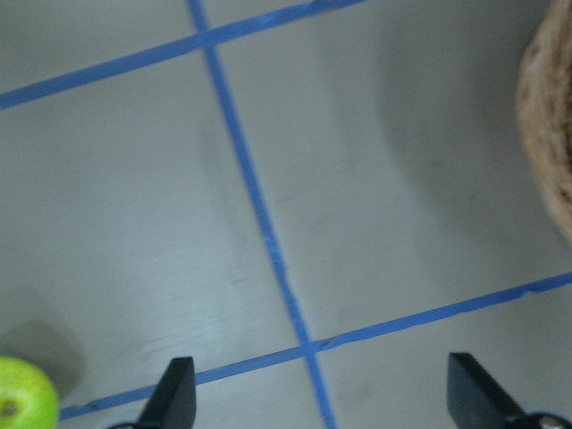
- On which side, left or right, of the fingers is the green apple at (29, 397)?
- left
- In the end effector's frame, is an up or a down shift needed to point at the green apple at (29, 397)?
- down
